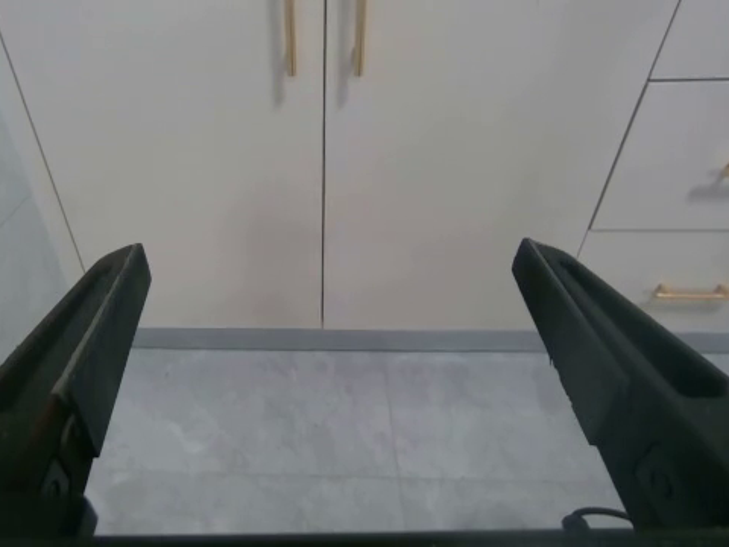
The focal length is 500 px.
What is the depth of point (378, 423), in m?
0.90
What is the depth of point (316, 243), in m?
0.80
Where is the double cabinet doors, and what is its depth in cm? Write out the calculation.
Pixel: (207, 181)
Edge pixels: (49, 164), (611, 164)
Size in the image = 611 − 49 = 562 px
Actual size ≈ 81.6 cm
Depth = focal length × actual size ÷ size in the image = 500 × 81.6 ÷ 562 = 72.6 cm
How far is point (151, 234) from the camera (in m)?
0.81
